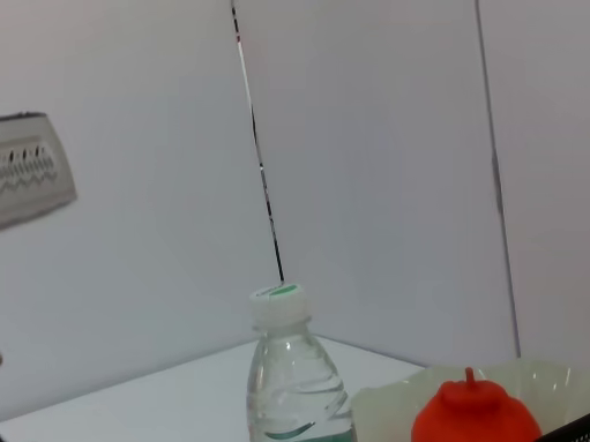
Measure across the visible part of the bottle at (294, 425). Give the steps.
Actual size ≈ 5.6 cm
Edge pixels: (250, 433), (350, 415)
Size in pixels = sqrt((350 - 250)^2 + (433 - 415)^2) = 102 px
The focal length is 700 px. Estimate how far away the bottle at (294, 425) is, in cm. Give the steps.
Depth = focal length * actual size / size in pixels = 700 * 5.6 / 102 = 38.4 cm
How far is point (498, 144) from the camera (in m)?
0.573
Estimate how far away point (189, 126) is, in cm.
89.6
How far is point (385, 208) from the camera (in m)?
0.729
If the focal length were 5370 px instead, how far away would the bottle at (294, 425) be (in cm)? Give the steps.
Depth = focal length * actual size / size in pixels = 5370 * 5.6 / 102 = 294.8 cm
